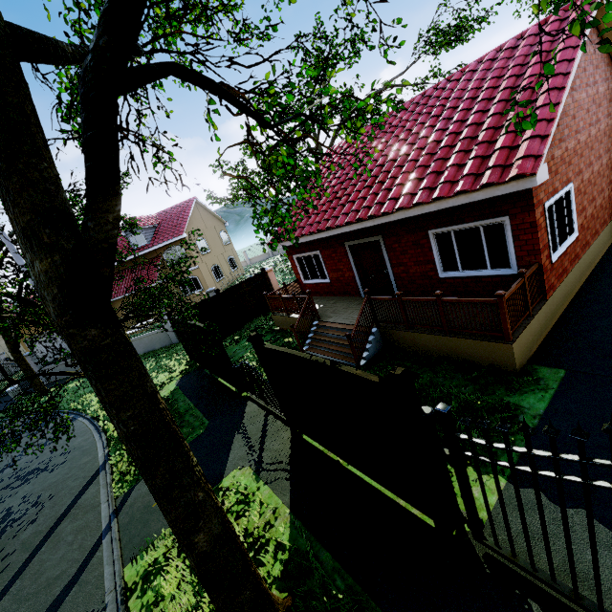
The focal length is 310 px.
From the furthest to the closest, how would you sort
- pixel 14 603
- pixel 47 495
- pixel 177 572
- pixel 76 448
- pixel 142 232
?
pixel 142 232 > pixel 76 448 > pixel 47 495 > pixel 14 603 > pixel 177 572

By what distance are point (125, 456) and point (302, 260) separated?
9665mm

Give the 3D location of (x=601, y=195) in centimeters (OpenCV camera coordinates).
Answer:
(899, -336, 932)

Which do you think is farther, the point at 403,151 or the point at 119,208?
the point at 403,151

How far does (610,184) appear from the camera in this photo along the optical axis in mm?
9906

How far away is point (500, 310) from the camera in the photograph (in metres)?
6.02

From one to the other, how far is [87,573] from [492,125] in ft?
42.3

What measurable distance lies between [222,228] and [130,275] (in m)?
11.8

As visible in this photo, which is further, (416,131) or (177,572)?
(416,131)

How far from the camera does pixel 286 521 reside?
17.4 feet

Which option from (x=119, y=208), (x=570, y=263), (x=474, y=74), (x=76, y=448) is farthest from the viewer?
(x=76, y=448)

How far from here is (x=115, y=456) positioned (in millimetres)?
9555

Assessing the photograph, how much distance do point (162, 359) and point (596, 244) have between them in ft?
63.5

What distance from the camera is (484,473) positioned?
15.7 feet

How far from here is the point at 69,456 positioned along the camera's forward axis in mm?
10625

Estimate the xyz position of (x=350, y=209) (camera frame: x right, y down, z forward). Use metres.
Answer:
(1.49, -3.22, 10.25)

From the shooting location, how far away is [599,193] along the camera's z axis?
30.2 ft

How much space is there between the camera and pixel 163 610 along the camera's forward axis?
4.61m

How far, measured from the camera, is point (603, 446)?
4.46 meters

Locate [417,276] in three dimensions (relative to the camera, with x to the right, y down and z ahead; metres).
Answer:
(3.47, -0.91, 9.54)

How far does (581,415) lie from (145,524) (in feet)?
28.0

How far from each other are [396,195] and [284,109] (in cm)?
479

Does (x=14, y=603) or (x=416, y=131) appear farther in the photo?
(x=416, y=131)
